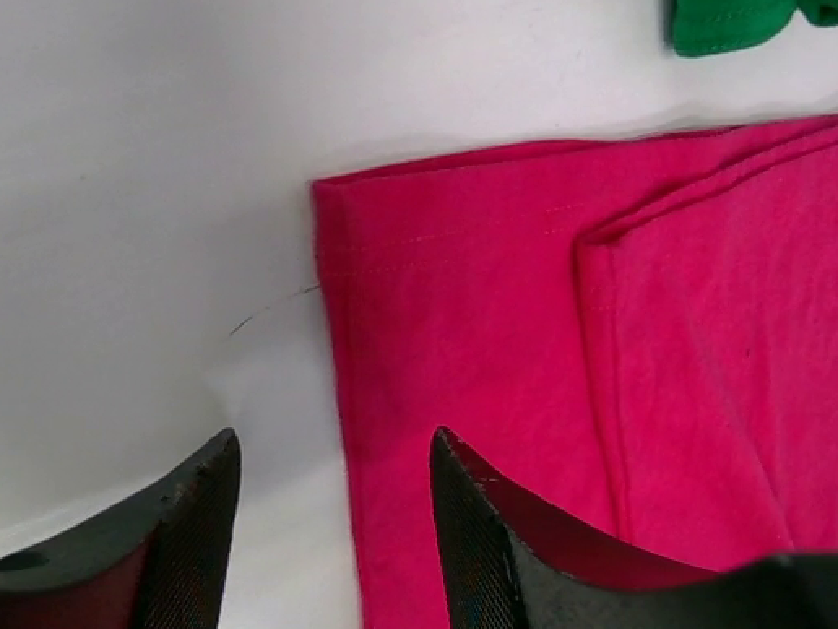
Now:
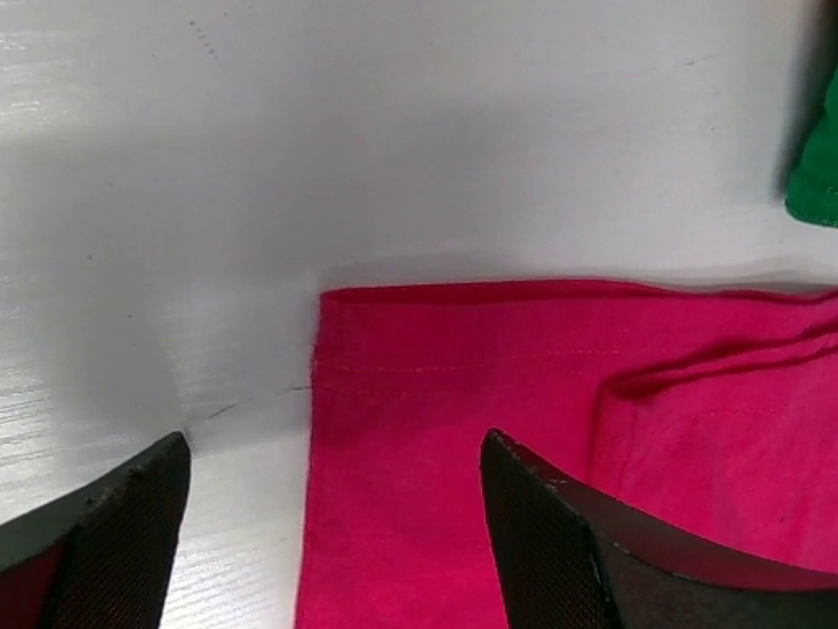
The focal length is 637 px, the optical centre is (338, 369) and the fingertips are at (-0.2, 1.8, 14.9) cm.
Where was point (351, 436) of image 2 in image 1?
[369, 327]
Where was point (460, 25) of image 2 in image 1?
out of view
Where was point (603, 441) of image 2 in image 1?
[588, 294]
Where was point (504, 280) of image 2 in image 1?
[467, 150]
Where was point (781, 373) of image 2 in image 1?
[713, 204]
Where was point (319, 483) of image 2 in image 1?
[349, 384]
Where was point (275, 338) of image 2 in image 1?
[277, 238]
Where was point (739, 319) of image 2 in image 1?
[667, 159]
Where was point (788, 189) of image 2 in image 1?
[674, 36]
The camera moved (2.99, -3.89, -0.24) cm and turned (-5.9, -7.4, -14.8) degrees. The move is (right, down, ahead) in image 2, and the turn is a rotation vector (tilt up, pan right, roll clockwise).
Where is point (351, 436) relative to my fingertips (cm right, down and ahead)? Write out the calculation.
Same point in image 1: (369, 327)
Lens distortion: small
With the camera's turn undone = (369, 327) rotated by (5.9, 7.4, 14.8) degrees = (471, 280)
Disparity in y = 280 - 436 = -156 px
Pixels from centre = 280 - 369 = -89 px
Depth = (focal length * move down - pixels from centre * move ahead) / disparity = (637 * (-3.89) - (-89) * (-0.24)) / (-156) = (-2477.93 - 21.36) / (-156) = -2499.29 / (-156) = 16.0 cm
Right of the camera = (x - centre x) * depth / focal length = (351 - 338) * 16.0 / 637 = 0.3 cm
Down from the camera = (y - centre y) * depth / focal length = (436 - 369) * 16.0 / 637 = 1.7 cm
Offset = (right, down, depth) - fingertips = (0.3, 1.7, 16.0) - (-0.2, 1.8, 14.9) = (0.5, -0.1, 1.1) cm
Would closing now pinch that exact spot? maybe
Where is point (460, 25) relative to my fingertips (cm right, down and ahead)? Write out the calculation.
Same point in image 1: out of view, so can't triangulate
Depth ~ 13.2 cm
Right of the camera = (x - centre x) * depth / focal length = (460 - 338) * 13.2 / 637 = 2.5 cm
Down from the camera = (y - centre y) * depth / focal length = (25 - 369) * 13.2 / 637 = -7.1 cm
Offset = (right, down, depth) - fingertips = (2.5, -7.1, 13.2) - (-0.2, 1.8, 14.9) = (2.7, -8.9, -1.7) cm
Would closing now pinch that exact spot? no
